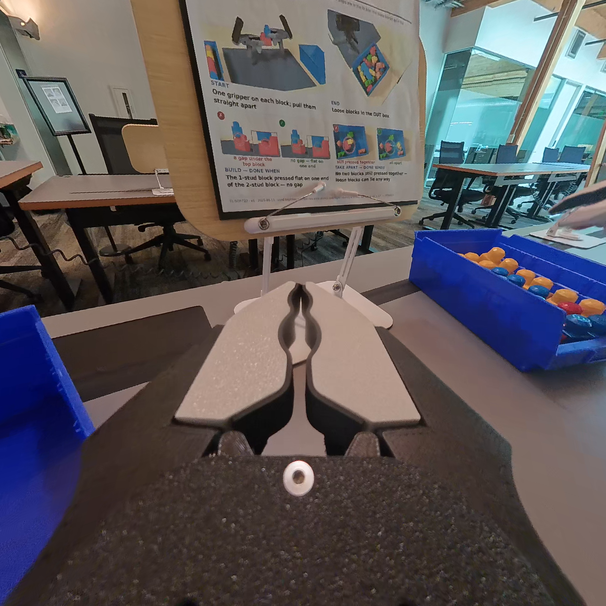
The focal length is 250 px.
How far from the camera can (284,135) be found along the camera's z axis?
0.886 ft

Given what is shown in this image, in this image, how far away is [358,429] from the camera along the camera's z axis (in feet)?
0.210

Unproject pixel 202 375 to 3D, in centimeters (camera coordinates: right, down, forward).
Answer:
(-2.9, 2.1, 7.5)

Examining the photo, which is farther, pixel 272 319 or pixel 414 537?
pixel 272 319

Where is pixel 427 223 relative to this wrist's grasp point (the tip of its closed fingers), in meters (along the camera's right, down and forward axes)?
(1.794, -1.141, 3.526)

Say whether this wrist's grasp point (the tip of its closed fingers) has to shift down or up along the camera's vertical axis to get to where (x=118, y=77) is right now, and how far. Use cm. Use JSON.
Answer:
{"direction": "up", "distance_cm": 424.3}

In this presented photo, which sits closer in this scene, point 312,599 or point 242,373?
point 312,599

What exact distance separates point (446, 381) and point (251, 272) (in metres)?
1.890

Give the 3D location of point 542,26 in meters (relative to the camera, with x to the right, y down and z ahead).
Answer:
(4.290, -4.969, 4.562)

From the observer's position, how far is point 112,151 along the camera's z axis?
1.829 meters

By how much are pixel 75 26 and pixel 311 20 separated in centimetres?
704.3

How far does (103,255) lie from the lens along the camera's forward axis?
86.62 inches

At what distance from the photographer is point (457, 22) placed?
177.33 inches

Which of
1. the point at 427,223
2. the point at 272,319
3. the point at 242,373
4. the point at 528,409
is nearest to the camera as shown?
the point at 242,373

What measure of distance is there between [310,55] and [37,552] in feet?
1.563

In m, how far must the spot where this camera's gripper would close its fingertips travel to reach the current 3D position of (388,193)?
0.271

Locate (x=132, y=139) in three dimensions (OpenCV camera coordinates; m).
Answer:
(-0.805, -0.775, 1.202)

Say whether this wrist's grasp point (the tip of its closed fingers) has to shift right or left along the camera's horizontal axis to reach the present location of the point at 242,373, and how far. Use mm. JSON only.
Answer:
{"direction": "left", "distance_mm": 17}

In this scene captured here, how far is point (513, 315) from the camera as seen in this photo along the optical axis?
1.069 ft

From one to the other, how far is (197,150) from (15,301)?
7.162 ft

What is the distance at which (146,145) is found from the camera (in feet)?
4.092

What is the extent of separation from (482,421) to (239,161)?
10.95 inches

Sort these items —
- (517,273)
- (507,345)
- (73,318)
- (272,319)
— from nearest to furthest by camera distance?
(272,319) → (507,345) → (73,318) → (517,273)

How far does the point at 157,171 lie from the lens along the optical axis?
4.447 feet

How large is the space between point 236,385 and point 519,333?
386 mm

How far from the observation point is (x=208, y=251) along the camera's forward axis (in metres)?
2.378

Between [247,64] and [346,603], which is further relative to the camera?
[247,64]
